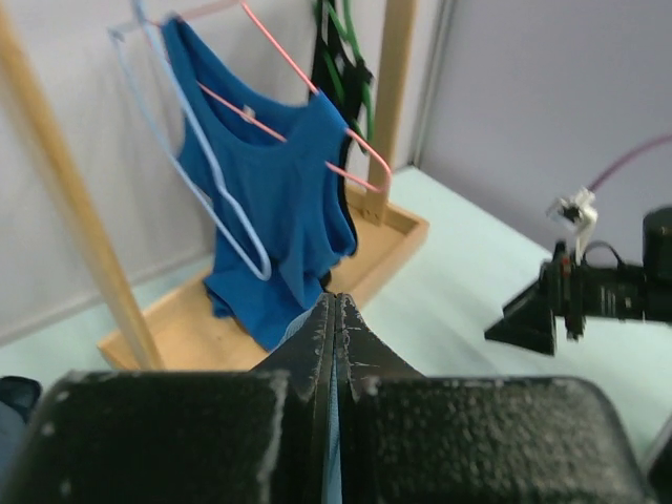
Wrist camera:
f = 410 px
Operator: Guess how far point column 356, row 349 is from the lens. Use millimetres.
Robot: ~93 millimetres
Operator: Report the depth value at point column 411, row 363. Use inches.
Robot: ~25.5 inches
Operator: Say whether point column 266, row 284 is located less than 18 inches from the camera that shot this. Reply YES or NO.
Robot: NO
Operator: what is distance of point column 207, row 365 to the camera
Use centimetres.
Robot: ~61.8 centimetres
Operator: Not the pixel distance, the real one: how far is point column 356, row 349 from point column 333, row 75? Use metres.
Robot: ~0.531 metres
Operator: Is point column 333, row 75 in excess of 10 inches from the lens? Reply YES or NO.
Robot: YES
